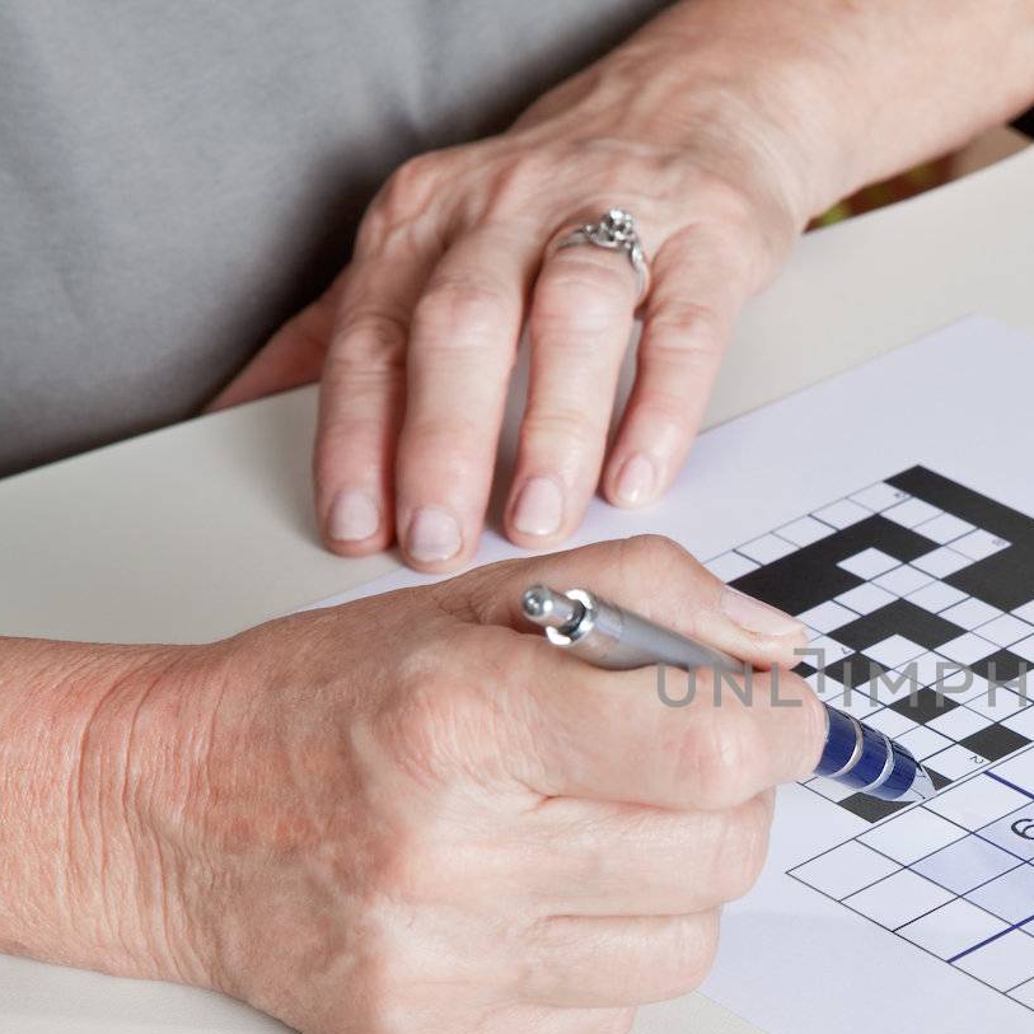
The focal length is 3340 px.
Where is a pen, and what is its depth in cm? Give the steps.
Location: (673, 650)
Opposite edges: (527, 593), (934, 787)
Size in pixels = √((934 − 527)² + (787 − 593)²) = 451 px
True size ≈ 8.9 cm
Distance = focal length × true size / size in pixels = 3340 × 8.9 / 451 = 65.9 cm
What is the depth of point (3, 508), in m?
0.892
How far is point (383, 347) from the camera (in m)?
0.913
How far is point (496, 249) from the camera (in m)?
0.921
